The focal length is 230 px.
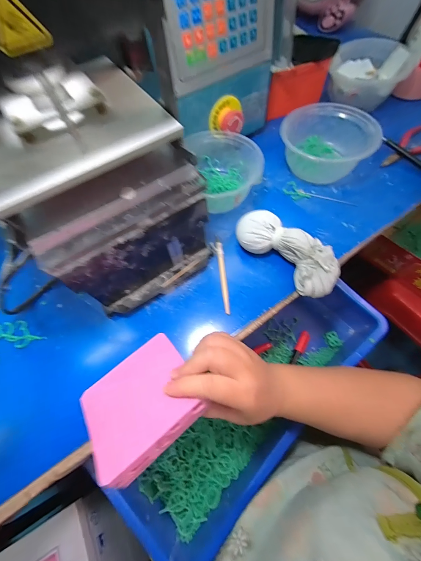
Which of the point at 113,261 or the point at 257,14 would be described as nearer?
the point at 113,261

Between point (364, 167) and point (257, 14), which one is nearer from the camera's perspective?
point (257, 14)

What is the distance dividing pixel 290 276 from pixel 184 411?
0.20 metres

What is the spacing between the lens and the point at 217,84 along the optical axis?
324mm

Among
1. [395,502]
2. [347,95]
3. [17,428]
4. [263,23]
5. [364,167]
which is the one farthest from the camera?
[347,95]

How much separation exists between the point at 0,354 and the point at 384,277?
2.521ft

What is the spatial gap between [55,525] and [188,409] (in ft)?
1.09

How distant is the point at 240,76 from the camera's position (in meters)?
0.34

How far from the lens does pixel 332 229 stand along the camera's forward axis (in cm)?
33.5

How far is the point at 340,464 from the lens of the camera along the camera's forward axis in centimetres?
29.7

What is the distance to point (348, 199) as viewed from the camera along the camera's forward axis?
349mm

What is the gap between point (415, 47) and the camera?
39.4 centimetres

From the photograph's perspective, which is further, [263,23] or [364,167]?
[364,167]

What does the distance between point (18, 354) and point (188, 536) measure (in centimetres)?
32.5

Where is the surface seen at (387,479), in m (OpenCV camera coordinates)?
(0.156, 0.175, 0.204)

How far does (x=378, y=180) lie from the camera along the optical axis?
1.198 ft

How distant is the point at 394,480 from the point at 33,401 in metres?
0.38

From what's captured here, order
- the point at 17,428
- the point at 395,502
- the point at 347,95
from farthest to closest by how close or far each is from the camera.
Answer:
the point at 347,95 > the point at 17,428 > the point at 395,502

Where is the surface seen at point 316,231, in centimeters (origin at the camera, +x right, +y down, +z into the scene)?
(15.4, -7.0, 33.4)

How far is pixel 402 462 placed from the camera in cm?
23.8

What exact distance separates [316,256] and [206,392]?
0.631 feet

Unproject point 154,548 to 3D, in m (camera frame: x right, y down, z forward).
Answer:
(-0.066, 0.317, 0.273)

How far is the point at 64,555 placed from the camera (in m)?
0.31
